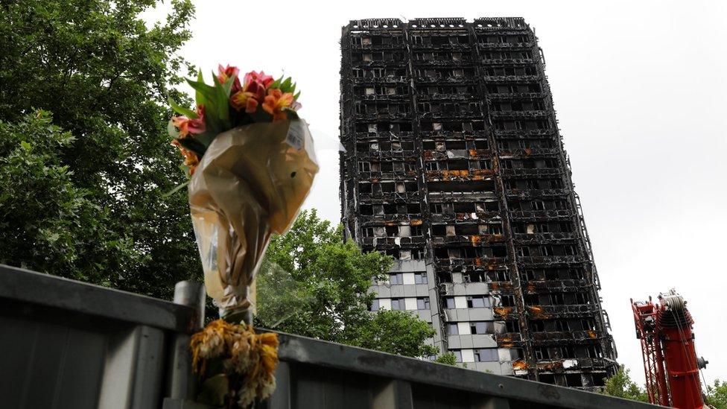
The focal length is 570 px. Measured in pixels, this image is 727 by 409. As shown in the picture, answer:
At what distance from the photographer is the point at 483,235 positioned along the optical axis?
59.4 m

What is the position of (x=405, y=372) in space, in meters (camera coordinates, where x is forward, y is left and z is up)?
(4.18, -0.31, -1.23)

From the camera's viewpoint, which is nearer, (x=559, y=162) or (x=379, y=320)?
(x=379, y=320)

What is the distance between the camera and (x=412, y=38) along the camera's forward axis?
240 ft

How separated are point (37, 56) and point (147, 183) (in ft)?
11.0

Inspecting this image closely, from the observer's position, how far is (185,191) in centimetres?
1320

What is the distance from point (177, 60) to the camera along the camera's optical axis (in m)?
14.2

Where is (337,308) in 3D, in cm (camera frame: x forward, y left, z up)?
(2258, 102, -409)

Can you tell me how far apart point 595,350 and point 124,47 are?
51.4m

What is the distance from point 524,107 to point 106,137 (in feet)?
204

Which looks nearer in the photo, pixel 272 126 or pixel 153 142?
pixel 272 126

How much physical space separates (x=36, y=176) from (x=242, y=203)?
710cm

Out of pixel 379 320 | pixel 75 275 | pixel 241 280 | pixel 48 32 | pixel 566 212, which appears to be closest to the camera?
pixel 241 280

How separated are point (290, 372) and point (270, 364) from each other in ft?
1.70

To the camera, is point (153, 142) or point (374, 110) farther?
point (374, 110)

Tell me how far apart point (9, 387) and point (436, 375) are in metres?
2.80

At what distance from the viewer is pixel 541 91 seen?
6806 centimetres

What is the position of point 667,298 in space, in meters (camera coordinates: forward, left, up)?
(14.84, -7.89, -2.44)

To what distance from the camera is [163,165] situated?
12.8 metres

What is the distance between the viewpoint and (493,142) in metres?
65.3

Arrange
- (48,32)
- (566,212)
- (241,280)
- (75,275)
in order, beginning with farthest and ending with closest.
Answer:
(566,212) → (48,32) → (75,275) → (241,280)

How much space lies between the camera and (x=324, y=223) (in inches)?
968

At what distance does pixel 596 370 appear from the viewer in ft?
169
